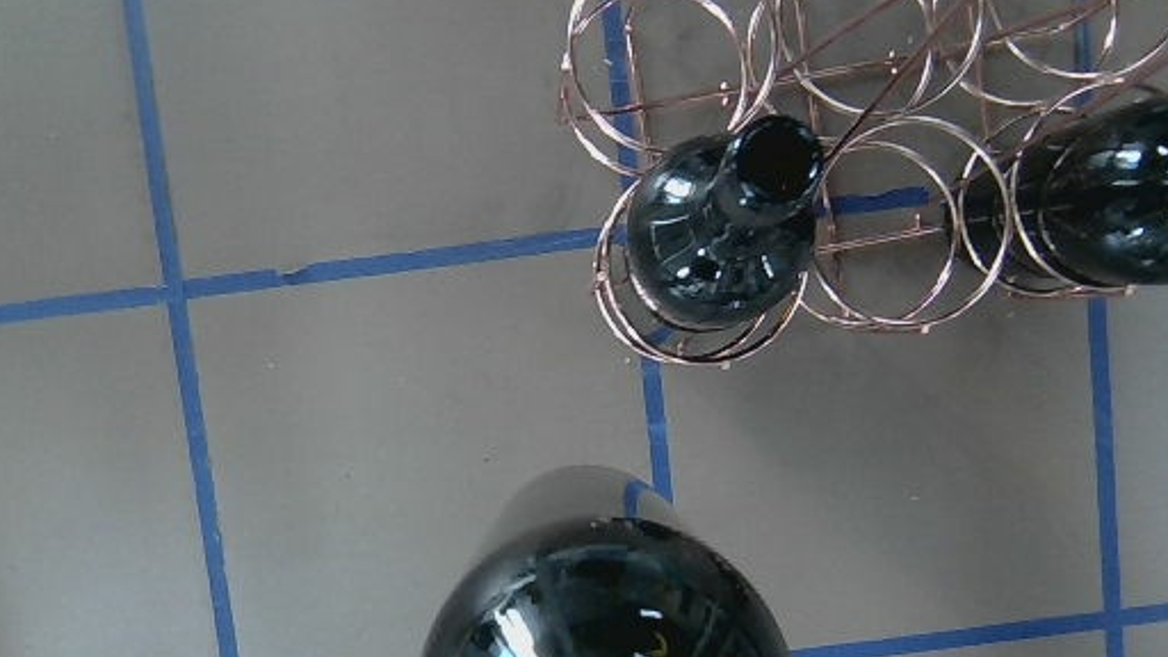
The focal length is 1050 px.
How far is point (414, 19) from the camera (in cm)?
53.8
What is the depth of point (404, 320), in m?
0.555
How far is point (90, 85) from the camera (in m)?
0.541
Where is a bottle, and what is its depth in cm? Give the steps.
Position in the image: (710, 281)
Edge pixels: (725, 135), (725, 325)
Apparent size = 325 − 135 = 190 px
Physical size ≈ 6.9 cm
Depth = focal length × physical size / apparent size = 1050 × 6.9 / 190 = 38.1 cm
